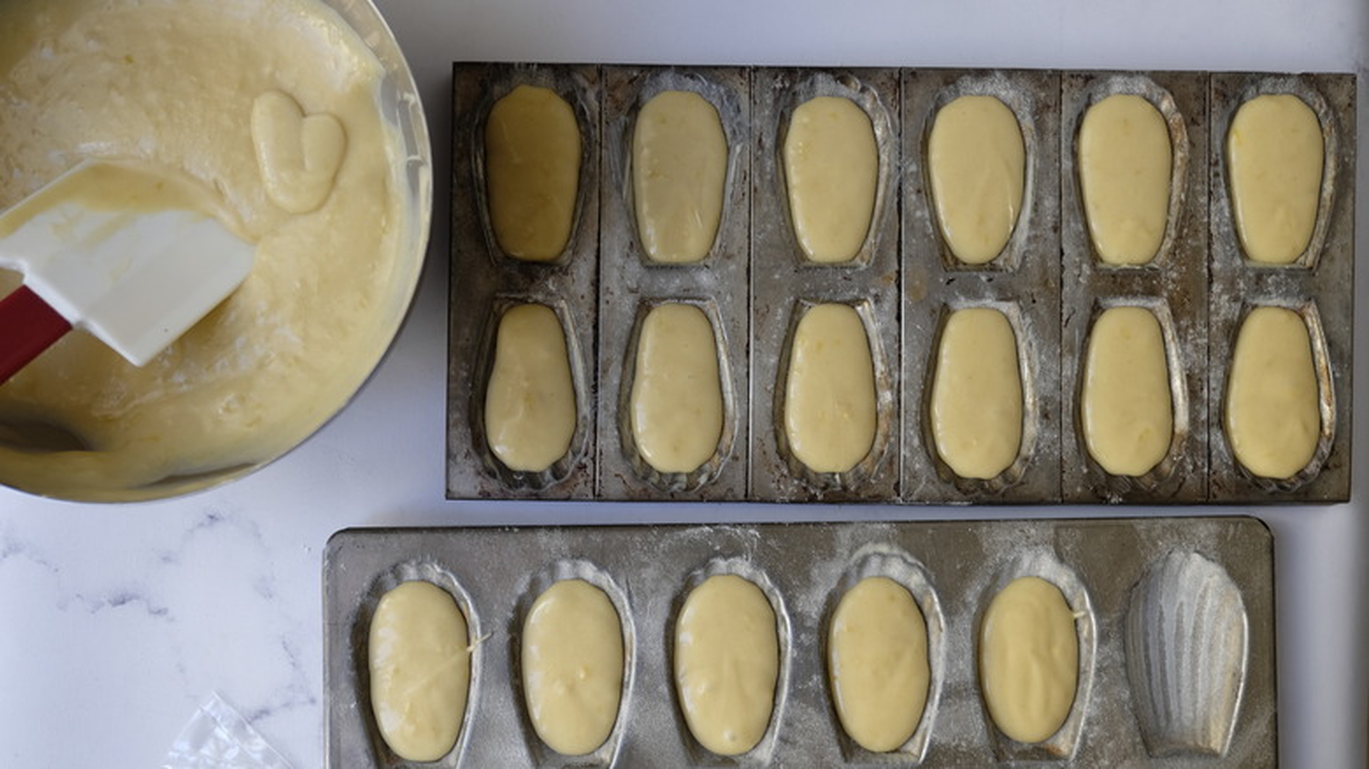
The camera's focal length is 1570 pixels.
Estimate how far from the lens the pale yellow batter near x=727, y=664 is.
~56.0 cm

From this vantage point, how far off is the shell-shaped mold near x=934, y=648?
~56.6 cm

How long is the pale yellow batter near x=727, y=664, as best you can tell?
~6.4 cm

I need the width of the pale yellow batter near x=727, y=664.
~3.7 cm

